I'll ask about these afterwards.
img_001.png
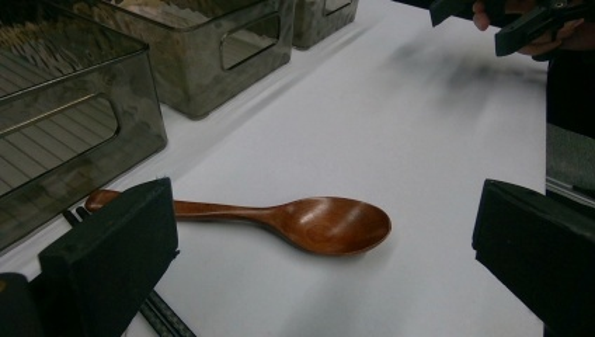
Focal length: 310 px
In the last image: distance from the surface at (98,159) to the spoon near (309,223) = 13.6 centimetres
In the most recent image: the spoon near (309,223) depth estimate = 19.0 centimetres
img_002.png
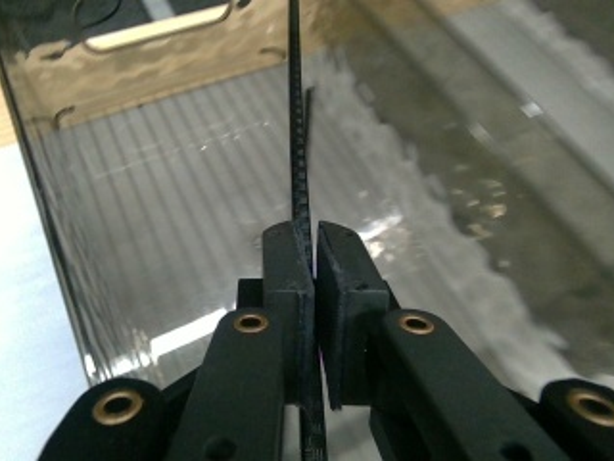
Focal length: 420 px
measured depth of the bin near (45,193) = 13.1 centimetres
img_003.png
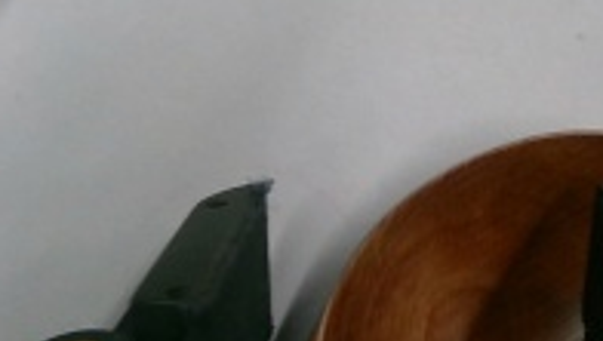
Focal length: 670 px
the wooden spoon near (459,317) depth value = 9.3 centimetres
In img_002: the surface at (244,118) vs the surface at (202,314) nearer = the surface at (202,314)
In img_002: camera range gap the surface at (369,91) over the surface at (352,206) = 4.1 centimetres
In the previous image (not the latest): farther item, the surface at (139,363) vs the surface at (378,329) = the surface at (139,363)
